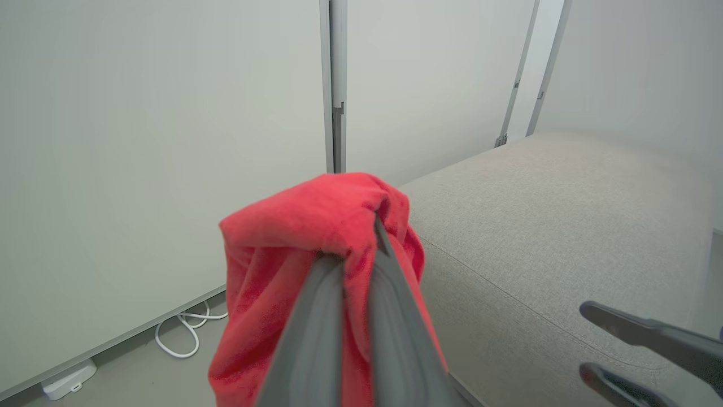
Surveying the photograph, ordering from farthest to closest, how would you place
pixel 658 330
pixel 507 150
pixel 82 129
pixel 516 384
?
1. pixel 507 150
2. pixel 82 129
3. pixel 516 384
4. pixel 658 330

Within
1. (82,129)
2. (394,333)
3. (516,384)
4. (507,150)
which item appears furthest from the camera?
(507,150)

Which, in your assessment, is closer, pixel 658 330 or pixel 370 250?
pixel 370 250

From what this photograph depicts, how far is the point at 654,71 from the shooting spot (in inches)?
36.25

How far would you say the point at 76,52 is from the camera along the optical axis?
40.0 cm

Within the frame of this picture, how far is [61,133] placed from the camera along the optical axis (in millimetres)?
423

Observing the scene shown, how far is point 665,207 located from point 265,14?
0.943 metres

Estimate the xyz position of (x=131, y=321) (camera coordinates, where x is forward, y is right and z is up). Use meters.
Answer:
(0.614, -0.531, -0.297)

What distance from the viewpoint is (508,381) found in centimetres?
40.1

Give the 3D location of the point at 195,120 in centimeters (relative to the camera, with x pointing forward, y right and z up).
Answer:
(55.0, -33.4, 14.9)

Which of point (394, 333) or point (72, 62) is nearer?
point (394, 333)

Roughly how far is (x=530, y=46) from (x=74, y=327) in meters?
1.829

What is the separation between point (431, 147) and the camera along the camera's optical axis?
1.134 metres

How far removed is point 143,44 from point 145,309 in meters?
0.571

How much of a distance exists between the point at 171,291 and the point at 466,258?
677 mm

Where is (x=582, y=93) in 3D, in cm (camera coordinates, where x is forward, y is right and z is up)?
(113.3, 93.6, 42.7)

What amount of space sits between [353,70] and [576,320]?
2.323 feet

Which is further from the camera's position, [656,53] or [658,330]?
[656,53]

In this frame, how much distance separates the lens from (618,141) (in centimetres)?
100.0

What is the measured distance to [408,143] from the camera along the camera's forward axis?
40.36 inches

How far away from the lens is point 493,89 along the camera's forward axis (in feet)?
4.079

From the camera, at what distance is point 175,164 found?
1.824ft

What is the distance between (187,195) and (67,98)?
254mm
